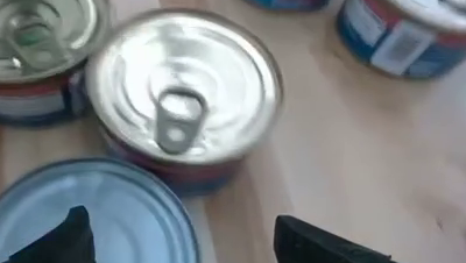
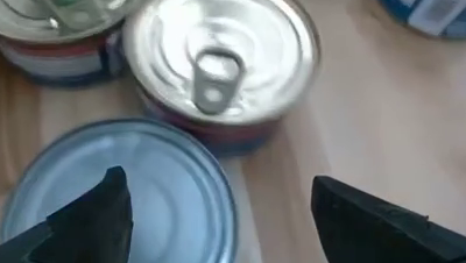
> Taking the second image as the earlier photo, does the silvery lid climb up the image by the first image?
no
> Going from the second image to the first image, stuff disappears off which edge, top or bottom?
bottom
